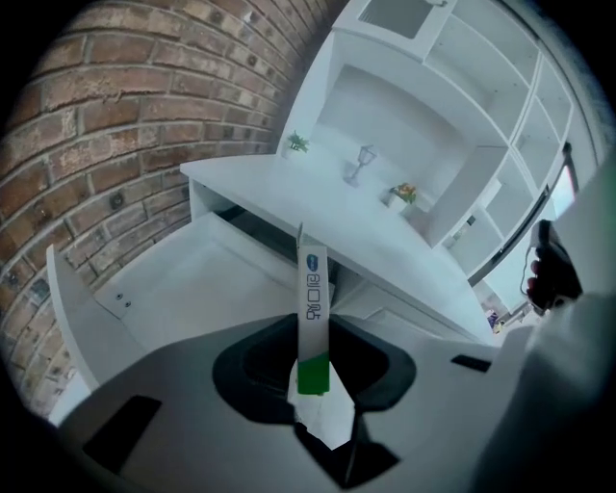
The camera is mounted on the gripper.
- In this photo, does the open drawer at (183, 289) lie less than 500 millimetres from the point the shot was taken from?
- yes
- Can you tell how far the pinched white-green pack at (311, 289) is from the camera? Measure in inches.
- 4.0 inches
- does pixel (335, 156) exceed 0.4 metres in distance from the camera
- yes
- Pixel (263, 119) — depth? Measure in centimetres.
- 44.8 centimetres
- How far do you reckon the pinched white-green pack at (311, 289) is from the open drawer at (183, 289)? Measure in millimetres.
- 299 millimetres
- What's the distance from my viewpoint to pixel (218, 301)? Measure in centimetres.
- 25.9 centimetres
